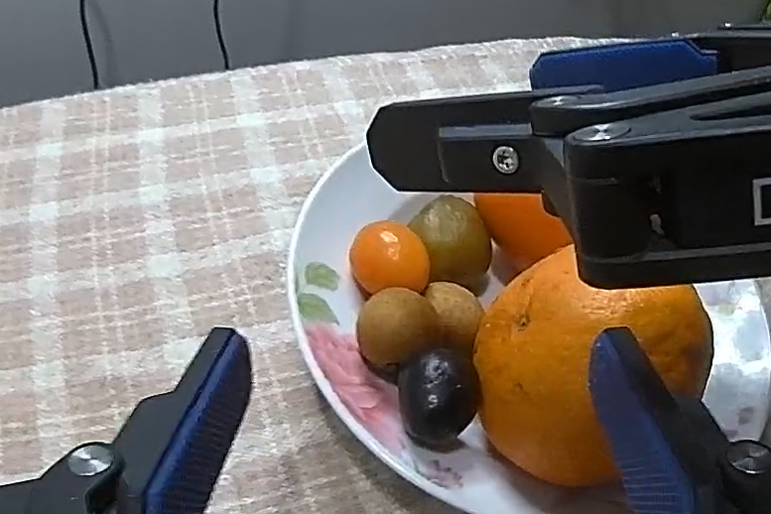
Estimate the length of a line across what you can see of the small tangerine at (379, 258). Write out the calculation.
Physical span ≈ 2.5 cm
Edge pixels: (348, 260), (428, 255)
Span in pixels = √((428 - 348)² + (260 - 255)²) = 80 px
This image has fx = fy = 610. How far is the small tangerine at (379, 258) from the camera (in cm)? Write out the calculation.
Depth = focal length · physical span / span in pixels = 610 · 2.5 / 80 = 19.1 cm
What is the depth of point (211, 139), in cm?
26.8
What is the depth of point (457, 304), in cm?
19.4
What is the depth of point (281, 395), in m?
0.188
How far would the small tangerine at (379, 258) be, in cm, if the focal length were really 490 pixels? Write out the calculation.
Depth = focal length · physical span / span in pixels = 490 · 2.5 / 80 = 15.3 cm
